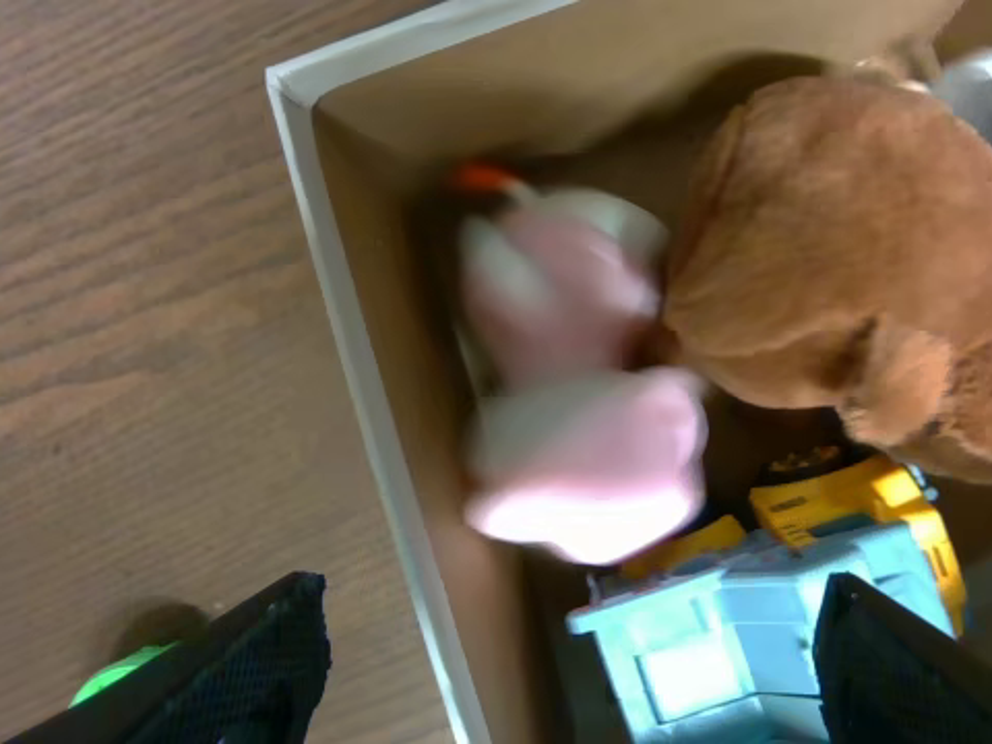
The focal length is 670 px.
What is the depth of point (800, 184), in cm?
14.0
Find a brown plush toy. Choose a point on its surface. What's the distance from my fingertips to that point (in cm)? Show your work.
Where the fingertips would meet: pixel (554, 610), depth ≈ 9.5 cm
Brown plush toy: pixel (883, 292), depth ≈ 13.7 cm
Ahead = object depth − fingertip depth = 13.7 − 9.5 = 4.2 cm
Right of the fingertips ≈ 6.7 cm
Down from the fingertips ≈ -5.0 cm
Total distance = √(ahead² + right² + down²) = √(4.2² + 6.7² + (-5.0)²) = 9.4 cm
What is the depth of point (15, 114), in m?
0.242
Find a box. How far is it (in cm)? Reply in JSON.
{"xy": [488, 75], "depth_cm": 15.6}
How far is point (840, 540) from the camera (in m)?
0.157
